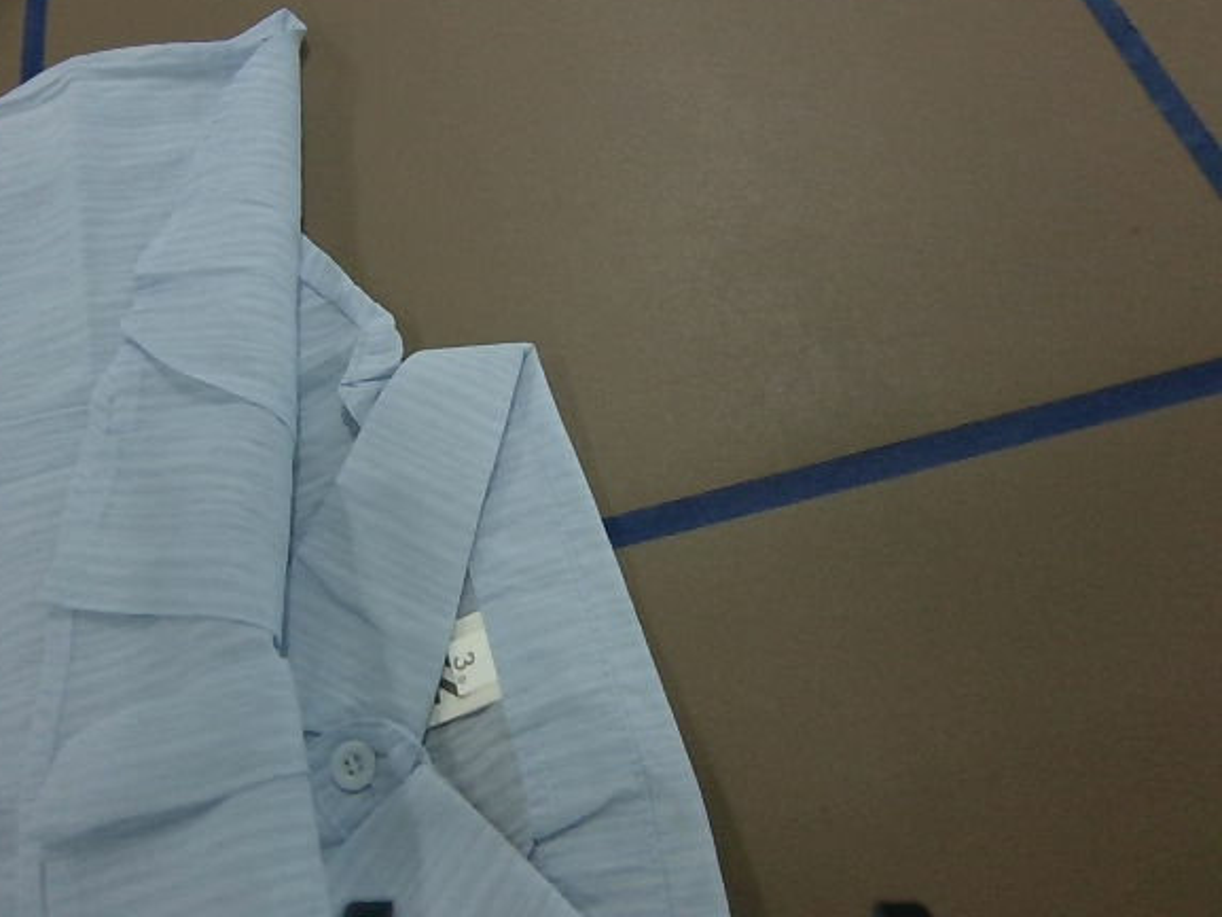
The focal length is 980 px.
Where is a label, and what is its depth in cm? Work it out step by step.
Location: (466, 689)
Edge pixels: (443, 666), (496, 679)
Span in the image = sqrt((496 - 443)**2 + (679 - 666)**2) = 55 px
Real span ~ 1.5 cm
Distance from the camera = focal length * real span / span in the image = 980 * 1.5 / 55 = 26.7 cm
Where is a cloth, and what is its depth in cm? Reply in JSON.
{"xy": [185, 526], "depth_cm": 29.6}
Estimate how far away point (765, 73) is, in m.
0.351
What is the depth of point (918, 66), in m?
0.342
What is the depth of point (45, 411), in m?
0.327
